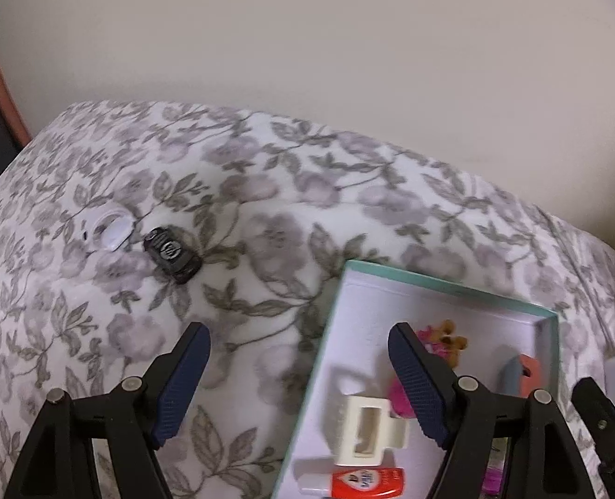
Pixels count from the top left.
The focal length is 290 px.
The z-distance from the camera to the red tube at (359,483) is 14 cm.
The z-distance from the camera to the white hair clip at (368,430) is 16 cm.
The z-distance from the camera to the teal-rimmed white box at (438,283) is 22 cm.
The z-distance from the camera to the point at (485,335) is 22 cm.
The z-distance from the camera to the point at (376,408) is 17 cm.
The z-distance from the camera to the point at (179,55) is 36 cm.
